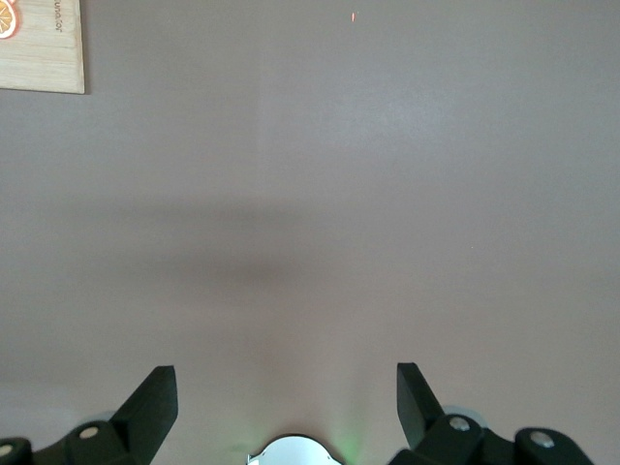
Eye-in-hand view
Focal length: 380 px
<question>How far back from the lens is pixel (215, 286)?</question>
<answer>25.9in.</answer>
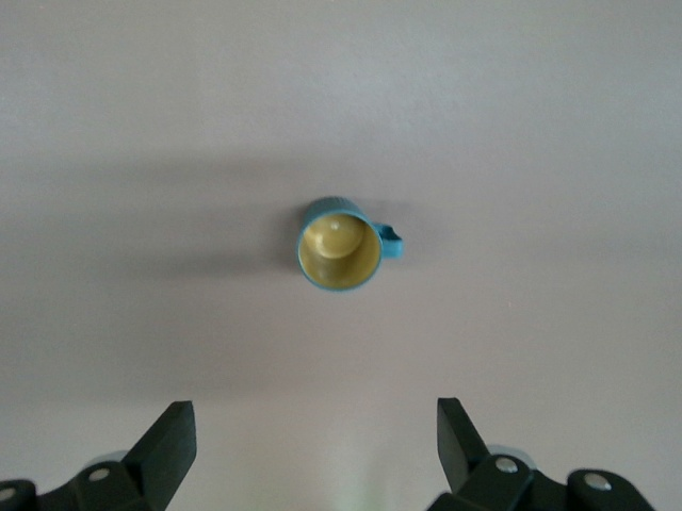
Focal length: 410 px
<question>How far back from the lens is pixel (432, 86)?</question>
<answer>17.4in.</answer>
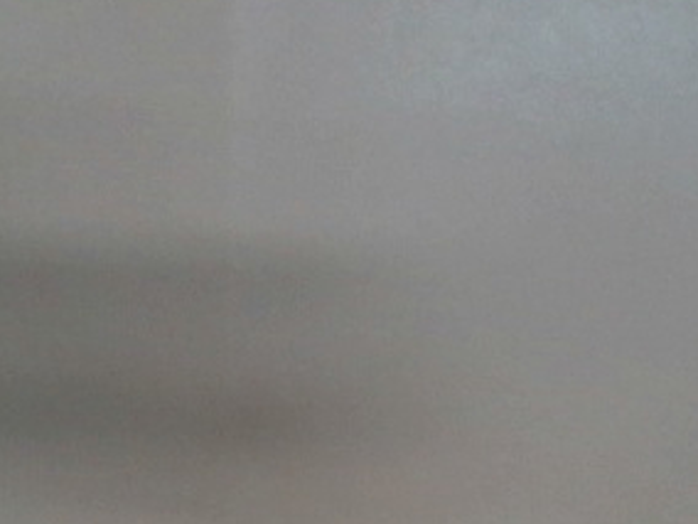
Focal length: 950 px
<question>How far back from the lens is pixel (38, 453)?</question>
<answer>26.0in.</answer>
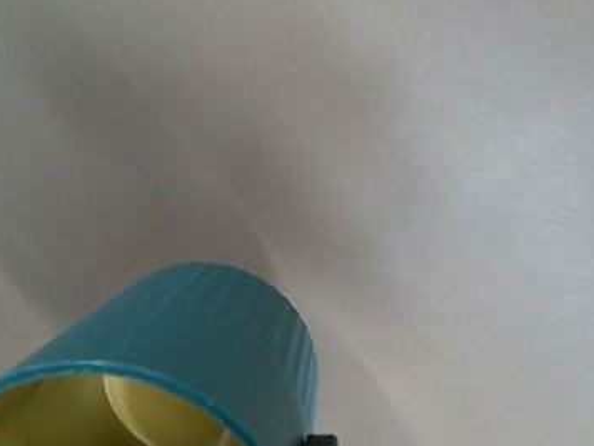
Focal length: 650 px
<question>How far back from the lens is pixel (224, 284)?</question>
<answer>7.4in.</answer>
